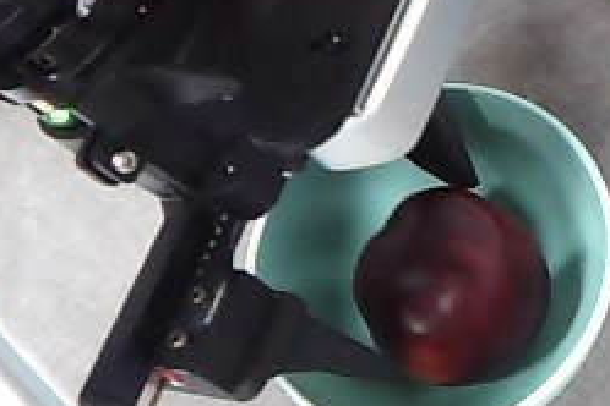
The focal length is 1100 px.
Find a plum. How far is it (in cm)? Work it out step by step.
Pixel: (449, 284)
Endpoints: (394, 361), (517, 215)
Span in the image = sqrt((517 - 394)^2 + (361 - 215)^2) = 191 px
Real span: about 6.1 cm
Distance = focal length * real span / span in the image = 1100 * 6.1 / 191 = 35.1 cm
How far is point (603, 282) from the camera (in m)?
0.30
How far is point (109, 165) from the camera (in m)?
0.26
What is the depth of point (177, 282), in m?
0.28
